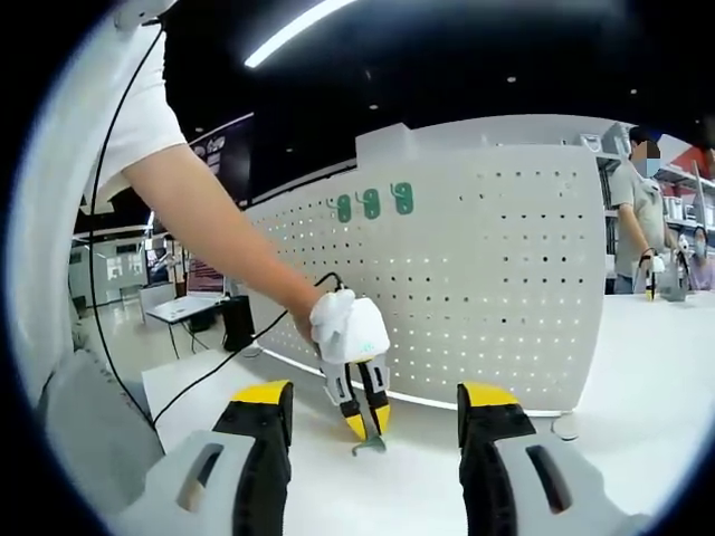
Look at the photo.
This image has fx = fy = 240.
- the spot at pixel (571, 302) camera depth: 211 mm
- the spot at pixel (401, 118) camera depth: 2555 mm
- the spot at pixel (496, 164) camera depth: 238 mm
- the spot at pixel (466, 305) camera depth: 287 mm
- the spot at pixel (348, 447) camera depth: 251 mm
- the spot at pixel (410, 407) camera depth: 332 mm
